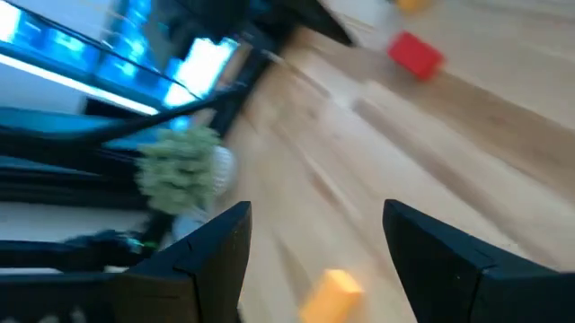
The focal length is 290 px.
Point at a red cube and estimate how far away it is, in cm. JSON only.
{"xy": [411, 53], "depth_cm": 30.5}
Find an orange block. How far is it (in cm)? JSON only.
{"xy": [336, 296], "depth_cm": 28.1}
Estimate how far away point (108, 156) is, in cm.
50.1
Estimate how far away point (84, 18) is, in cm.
234.4
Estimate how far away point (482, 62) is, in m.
0.27
